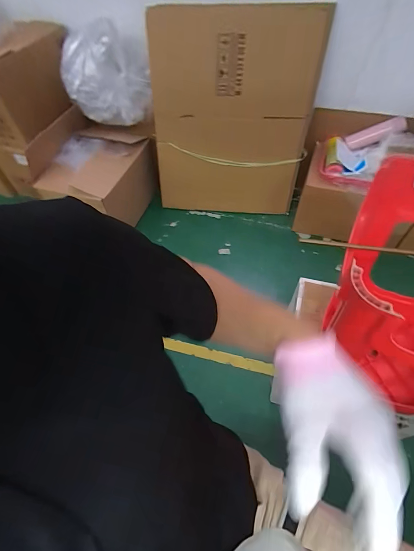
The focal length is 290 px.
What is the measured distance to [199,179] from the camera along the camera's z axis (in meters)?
1.52

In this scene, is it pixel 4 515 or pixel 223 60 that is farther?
pixel 223 60

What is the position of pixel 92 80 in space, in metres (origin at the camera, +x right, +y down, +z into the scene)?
(-0.476, -0.809, 1.231)

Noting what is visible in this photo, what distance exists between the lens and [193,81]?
128.2cm

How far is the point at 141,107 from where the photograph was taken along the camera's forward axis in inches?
51.69

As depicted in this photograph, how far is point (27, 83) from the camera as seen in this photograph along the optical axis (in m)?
1.24

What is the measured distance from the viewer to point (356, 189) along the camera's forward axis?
4.036ft

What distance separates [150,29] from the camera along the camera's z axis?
1.18m

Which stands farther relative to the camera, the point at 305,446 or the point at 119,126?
the point at 119,126

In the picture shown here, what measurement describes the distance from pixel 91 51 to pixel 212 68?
48.2cm

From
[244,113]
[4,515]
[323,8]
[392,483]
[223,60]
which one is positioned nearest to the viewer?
[4,515]

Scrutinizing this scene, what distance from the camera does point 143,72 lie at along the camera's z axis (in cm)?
130.2

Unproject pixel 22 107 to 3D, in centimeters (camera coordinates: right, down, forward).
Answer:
(-80.3, -72.9, 127.4)

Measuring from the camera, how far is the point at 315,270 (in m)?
1.38

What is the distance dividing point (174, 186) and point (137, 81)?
0.48m

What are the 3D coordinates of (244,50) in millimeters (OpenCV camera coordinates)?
(139, -843, 1132)

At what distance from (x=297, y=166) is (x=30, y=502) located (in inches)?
59.14

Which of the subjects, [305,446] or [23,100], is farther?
[23,100]

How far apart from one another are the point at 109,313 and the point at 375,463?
9.44 inches

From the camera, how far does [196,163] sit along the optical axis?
1457mm

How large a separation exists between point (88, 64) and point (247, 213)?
944 millimetres

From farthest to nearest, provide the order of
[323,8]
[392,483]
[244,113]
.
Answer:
[244,113] → [323,8] → [392,483]

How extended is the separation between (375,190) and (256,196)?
1000 mm
